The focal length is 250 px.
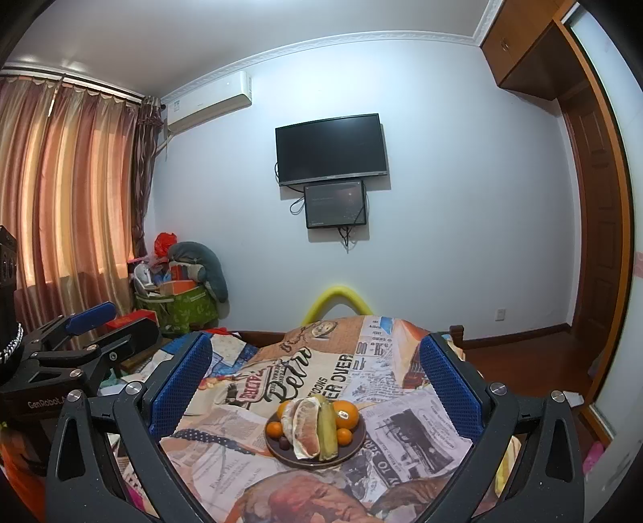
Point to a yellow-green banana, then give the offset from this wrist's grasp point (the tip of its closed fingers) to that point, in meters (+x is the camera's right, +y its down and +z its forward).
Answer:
[327, 431], offset (0.022, 0.241, 0.227)

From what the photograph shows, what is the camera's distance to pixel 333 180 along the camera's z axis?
1.562m

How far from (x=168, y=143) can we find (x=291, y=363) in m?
2.321

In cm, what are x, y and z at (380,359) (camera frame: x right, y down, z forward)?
(19.8, 27.8, 69.1)

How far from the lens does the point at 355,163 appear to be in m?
1.489

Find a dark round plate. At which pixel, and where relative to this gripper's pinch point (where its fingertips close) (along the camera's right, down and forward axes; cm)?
[357, 443], offset (7.7, 28.0, 23.2)

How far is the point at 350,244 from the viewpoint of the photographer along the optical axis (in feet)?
5.438

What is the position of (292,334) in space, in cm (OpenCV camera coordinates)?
(-9.1, 28.3, 102.3)

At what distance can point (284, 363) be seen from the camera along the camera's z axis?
68.3 cm

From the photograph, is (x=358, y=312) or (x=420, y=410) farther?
(x=358, y=312)

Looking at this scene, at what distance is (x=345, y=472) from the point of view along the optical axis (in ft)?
0.979

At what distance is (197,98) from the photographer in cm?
159.5

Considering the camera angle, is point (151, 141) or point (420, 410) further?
point (151, 141)

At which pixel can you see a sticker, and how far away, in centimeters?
(345, 415), 40.0 centimeters

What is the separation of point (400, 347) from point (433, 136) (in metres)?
1.432

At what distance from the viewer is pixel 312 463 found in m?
0.318

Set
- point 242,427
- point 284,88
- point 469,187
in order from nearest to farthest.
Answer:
1. point 242,427
2. point 469,187
3. point 284,88

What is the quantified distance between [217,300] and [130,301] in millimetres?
760

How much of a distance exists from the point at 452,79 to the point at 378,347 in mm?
1927

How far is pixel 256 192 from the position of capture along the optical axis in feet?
5.744
